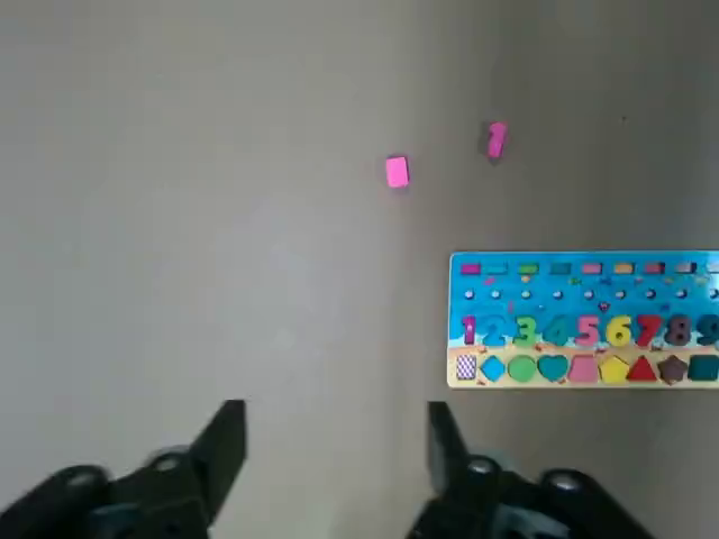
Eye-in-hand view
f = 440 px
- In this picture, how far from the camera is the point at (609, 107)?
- Around 0.487 metres.
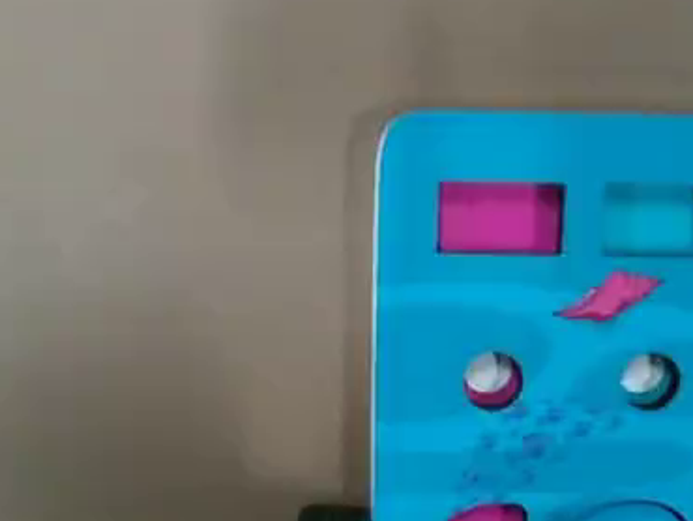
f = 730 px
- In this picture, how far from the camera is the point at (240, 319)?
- Around 0.148 metres.
